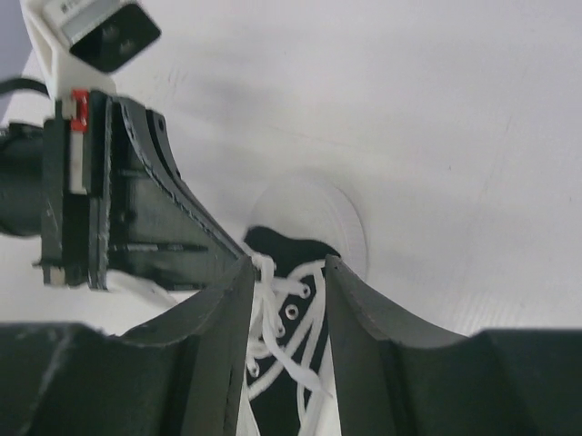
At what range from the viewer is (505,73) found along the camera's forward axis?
25.5 cm

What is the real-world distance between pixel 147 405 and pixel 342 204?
22.0 centimetres

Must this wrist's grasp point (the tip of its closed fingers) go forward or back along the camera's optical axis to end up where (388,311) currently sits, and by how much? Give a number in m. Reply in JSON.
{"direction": "back", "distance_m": 0.062}

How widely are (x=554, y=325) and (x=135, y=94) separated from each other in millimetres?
434

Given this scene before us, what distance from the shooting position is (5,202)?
17.8 centimetres

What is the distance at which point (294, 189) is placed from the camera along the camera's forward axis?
260mm

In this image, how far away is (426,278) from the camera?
25.3 cm

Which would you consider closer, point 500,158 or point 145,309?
point 500,158

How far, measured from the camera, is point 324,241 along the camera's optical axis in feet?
0.804

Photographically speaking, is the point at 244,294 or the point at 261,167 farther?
the point at 261,167

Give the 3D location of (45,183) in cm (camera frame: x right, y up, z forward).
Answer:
(-11.7, 1.9, 16.6)

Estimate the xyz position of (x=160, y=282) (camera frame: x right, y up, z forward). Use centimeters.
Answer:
(-7.2, -3.2, 19.4)

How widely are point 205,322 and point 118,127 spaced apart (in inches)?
5.45

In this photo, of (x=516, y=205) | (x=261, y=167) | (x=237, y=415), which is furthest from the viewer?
(x=261, y=167)

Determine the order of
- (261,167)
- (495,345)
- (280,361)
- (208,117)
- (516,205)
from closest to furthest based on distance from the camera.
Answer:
(495,345) → (280,361) → (516,205) → (261,167) → (208,117)

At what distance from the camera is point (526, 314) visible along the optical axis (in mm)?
227

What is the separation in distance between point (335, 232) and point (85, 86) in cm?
16.9

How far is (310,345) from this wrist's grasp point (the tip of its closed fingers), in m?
0.101

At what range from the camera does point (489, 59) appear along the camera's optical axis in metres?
0.261

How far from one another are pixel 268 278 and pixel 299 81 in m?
0.197

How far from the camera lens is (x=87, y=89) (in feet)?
0.603

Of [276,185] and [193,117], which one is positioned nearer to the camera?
[276,185]

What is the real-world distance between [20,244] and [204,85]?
0.294m

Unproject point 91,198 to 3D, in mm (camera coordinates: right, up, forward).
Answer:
(-100, 12, 175)

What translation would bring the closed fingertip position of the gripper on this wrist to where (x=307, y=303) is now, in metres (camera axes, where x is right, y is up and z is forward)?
(0.012, -0.036, 0.086)

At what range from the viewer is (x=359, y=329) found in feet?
0.250

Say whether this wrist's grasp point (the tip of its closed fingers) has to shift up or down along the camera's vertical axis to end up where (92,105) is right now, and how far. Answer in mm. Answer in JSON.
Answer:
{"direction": "up", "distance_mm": 73}
